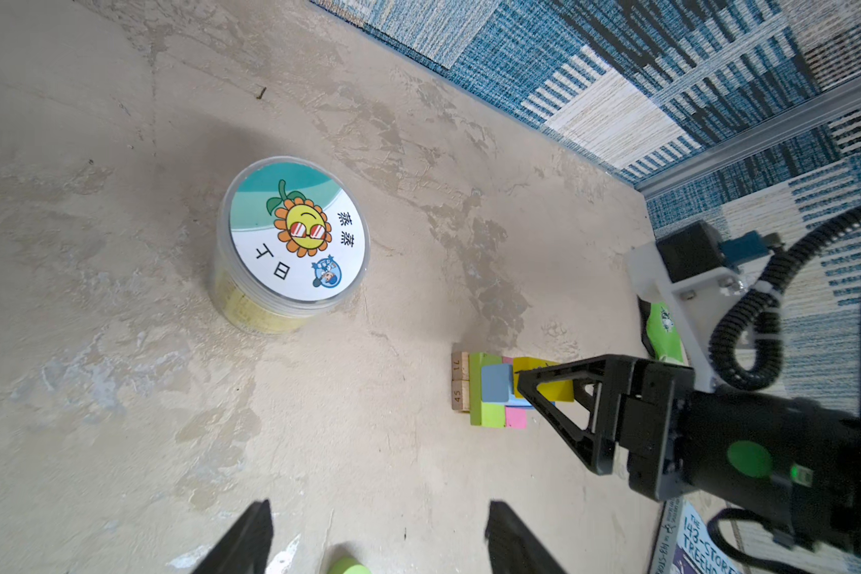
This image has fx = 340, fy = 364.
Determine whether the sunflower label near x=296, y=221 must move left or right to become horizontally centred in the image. Right
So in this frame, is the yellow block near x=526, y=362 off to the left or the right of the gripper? Right
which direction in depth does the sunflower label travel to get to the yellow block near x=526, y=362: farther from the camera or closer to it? Farther
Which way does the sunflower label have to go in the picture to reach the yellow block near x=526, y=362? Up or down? Down
